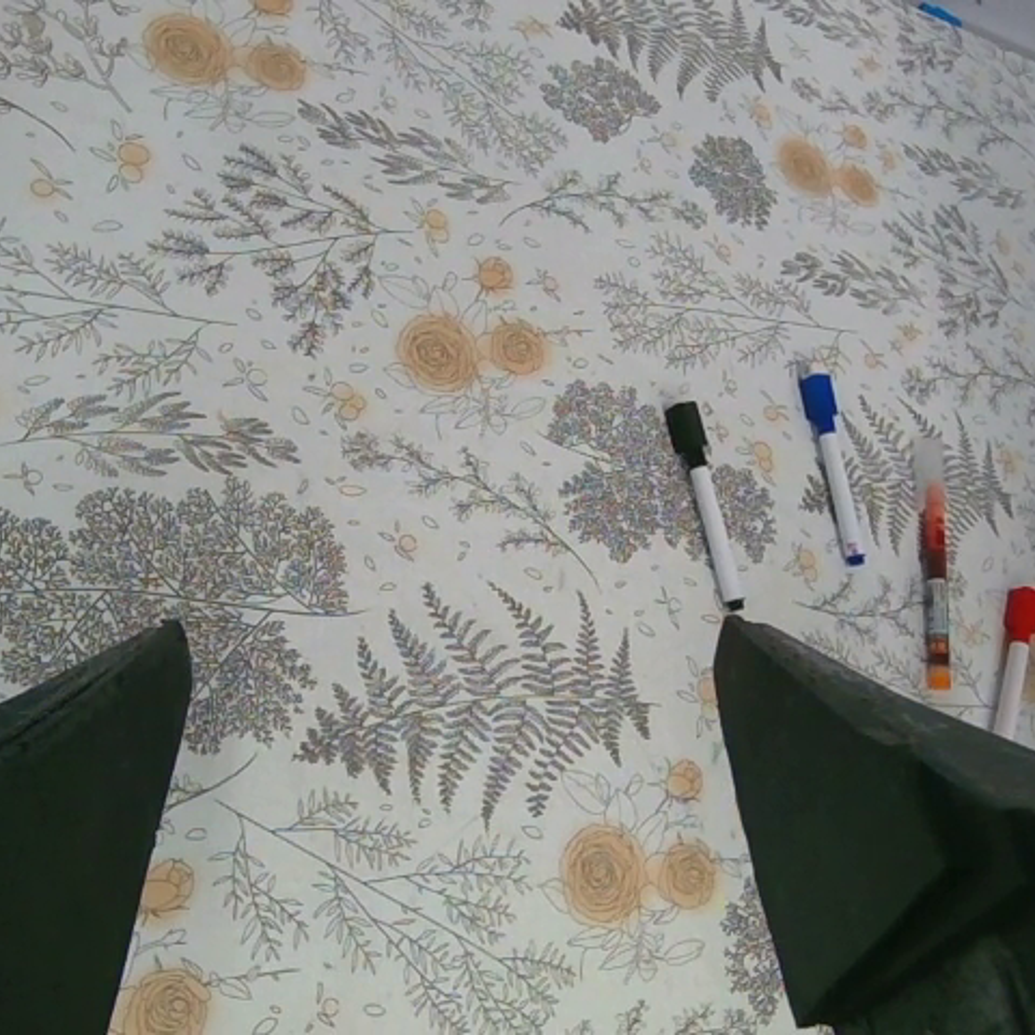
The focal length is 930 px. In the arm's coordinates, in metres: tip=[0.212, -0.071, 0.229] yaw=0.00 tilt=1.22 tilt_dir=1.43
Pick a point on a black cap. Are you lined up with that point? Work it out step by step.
Black cap: at (680, 415)
Going straight down, the gripper lands at: (247, 754)
Gap right in the picture: about 0.195 m
Gap up in the picture: about 0.168 m
Picture right, in the arm's axes = (cos(yaw), sin(yaw)) = (cos(0.00), sin(0.00)) = (1.000, 0.000)
Picture up, in the arm's axes = (-sin(yaw), cos(yaw)) = (0.000, 1.000)
Move = gap right * picture right + gap up * picture up = 0.195 * (1.000, 0.000) + 0.168 * (0.000, 1.000) = (0.195, 0.168) m
Target = tip + move = (0.212, -0.071) + (0.195, 0.168) = (0.407, 0.097) m
Distance to move = sqrt(0.195^2 + 0.168^2) = 0.257 m
Lined up (within 0.02 m)? 0.257 >= 0.02, so no
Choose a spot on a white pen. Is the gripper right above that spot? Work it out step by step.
White pen: at (813, 387)
Going straight down, the gripper lands at: (247, 754)
Gap right in the picture: about 0.282 m
Gap up in the picture: about 0.199 m
Picture right, in the arm's axes = (cos(yaw), sin(yaw)) = (cos(0.00), sin(0.00)) = (1.000, 0.000)
Picture up, in the arm's axes = (-sin(yaw), cos(yaw)) = (0.000, 1.000)
Move = gap right * picture right + gap up * picture up = 0.282 * (1.000, 0.000) + 0.199 * (0.000, 1.000) = (0.282, 0.199) m
Target = tip + move = (0.212, -0.071) + (0.282, 0.199) = (0.494, 0.128) m
Distance to move = sqrt(0.282^2 + 0.199^2) = 0.345 m
Lined up (within 0.02 m)? 0.345 >= 0.02, so no
